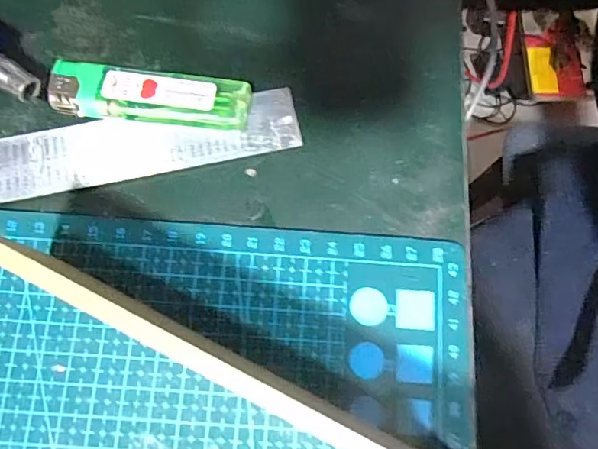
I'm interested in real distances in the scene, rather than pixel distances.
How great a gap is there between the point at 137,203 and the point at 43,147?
0.142 feet

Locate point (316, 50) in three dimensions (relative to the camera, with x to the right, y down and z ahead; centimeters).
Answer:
(0.8, -7.4, 21.2)

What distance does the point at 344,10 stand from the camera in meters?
0.217

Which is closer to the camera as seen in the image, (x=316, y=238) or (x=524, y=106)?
(x=316, y=238)

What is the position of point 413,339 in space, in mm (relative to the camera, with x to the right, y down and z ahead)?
(41, 41, 178)

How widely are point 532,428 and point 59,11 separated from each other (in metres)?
0.358

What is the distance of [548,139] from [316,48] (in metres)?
0.409

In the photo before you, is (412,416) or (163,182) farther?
(163,182)

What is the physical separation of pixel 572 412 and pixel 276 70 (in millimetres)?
287

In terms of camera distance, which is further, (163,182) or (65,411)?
(163,182)

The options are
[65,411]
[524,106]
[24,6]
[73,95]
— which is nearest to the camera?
[65,411]

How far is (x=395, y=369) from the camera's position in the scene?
6.89 inches

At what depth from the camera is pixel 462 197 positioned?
194mm

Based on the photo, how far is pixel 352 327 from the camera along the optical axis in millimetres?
179

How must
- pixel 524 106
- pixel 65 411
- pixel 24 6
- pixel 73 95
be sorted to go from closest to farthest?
pixel 65 411
pixel 73 95
pixel 24 6
pixel 524 106

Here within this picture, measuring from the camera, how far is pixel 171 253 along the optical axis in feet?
0.602

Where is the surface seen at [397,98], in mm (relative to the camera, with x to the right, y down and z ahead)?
(41, -52, 206)

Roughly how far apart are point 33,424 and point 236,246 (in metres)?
0.090

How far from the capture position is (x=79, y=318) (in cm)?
17.6

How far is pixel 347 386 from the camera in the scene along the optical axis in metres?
0.173

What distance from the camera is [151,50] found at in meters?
0.207

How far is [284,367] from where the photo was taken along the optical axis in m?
0.174

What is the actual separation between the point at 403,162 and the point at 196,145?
0.269 feet
